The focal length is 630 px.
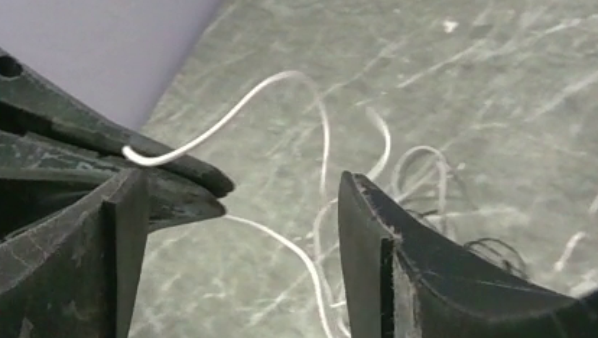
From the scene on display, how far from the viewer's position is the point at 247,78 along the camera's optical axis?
2.250ft

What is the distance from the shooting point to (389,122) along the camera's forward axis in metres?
0.553

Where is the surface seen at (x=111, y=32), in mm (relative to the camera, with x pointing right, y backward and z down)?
(-220, -713, -160)

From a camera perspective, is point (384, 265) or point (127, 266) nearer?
point (384, 265)

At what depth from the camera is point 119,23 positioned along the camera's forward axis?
28.12 inches

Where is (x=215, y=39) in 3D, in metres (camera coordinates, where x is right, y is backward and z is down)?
(-0.102, -0.749, -0.157)

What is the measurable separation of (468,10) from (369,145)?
14.7 centimetres

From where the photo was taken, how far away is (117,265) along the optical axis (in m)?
0.118

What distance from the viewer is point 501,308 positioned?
70 mm

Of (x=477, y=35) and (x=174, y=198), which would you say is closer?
(x=174, y=198)

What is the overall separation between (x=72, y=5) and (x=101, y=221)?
630mm

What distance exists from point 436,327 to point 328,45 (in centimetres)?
58.2

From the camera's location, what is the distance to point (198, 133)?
701mm

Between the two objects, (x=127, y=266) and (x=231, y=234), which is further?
(x=231, y=234)

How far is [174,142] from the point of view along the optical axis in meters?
0.722

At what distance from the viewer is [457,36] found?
54.4 cm

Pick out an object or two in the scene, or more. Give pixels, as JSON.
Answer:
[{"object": "white cable", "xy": [207, 130]}]
